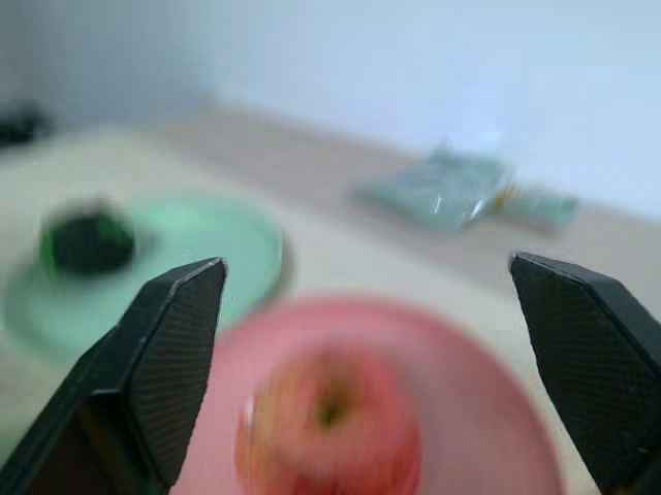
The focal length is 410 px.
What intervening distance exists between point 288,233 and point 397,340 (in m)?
0.158

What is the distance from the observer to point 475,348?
0.712ft

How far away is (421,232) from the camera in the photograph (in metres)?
0.358

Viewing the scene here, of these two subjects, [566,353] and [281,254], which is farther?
[281,254]

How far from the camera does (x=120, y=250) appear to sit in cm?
31.8

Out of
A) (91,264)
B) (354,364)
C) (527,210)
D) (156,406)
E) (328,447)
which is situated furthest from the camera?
(527,210)

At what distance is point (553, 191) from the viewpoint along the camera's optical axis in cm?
41.4

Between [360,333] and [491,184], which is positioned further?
[491,184]

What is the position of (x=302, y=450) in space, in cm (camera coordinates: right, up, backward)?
(-1.0, -9.0, -18.0)

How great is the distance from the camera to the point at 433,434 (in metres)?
0.192

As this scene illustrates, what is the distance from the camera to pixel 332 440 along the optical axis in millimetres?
183

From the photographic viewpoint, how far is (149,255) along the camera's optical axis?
1.098ft

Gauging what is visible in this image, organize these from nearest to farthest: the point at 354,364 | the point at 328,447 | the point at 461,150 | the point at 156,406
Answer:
the point at 156,406 → the point at 328,447 → the point at 354,364 → the point at 461,150

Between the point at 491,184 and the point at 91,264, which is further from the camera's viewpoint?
the point at 491,184

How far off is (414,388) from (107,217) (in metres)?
0.256

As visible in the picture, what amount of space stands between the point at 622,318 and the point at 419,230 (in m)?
0.298

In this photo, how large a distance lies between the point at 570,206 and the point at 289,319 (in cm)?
29.7

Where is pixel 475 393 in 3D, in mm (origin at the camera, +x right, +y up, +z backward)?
(75, -73, -203)

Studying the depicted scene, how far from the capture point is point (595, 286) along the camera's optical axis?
73 mm

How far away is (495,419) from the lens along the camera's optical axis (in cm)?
19.1

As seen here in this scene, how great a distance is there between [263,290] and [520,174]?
1.006 ft

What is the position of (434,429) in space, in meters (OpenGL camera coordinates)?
(0.052, -0.087, -0.194)

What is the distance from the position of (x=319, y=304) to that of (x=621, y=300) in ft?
0.678
